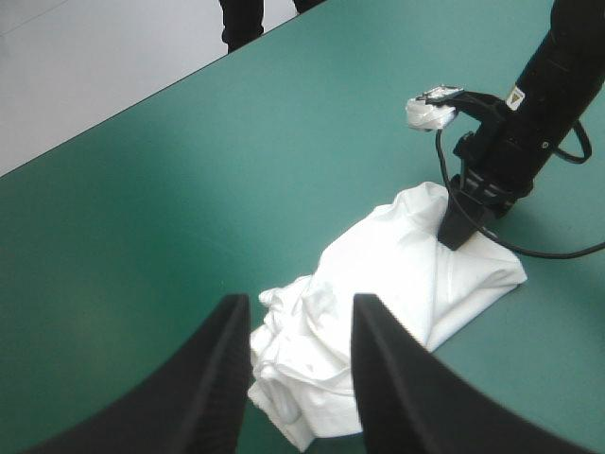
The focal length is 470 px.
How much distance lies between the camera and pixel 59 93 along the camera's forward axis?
1944 mm

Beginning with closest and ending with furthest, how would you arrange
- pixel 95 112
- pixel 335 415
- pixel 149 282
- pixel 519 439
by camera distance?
pixel 519 439
pixel 335 415
pixel 149 282
pixel 95 112

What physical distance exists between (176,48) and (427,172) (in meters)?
1.628

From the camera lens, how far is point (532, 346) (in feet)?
1.399

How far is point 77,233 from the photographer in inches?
22.83

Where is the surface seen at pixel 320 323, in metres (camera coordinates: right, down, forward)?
(0.020, 0.106, 0.417)

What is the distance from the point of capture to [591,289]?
439mm

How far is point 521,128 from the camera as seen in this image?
373 mm

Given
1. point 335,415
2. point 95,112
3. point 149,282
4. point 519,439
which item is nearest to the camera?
point 519,439

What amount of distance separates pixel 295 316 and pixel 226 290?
0.108 meters

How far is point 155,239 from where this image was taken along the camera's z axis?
0.554m

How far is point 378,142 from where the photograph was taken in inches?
21.89

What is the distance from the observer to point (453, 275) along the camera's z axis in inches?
17.41

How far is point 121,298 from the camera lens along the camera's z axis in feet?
1.729

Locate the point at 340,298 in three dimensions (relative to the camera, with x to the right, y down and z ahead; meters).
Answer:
(0.040, 0.089, 0.439)

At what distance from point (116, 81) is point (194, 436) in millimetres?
2036

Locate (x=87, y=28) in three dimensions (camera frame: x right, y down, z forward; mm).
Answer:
(-932, -773, 2086)

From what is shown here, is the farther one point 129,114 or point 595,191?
point 129,114

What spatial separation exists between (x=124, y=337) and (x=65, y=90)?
5.718 ft

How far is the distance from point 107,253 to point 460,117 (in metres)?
0.446

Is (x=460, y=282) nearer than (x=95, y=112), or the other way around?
(x=460, y=282)

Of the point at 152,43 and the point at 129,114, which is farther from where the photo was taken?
the point at 152,43

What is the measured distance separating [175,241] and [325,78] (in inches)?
11.19
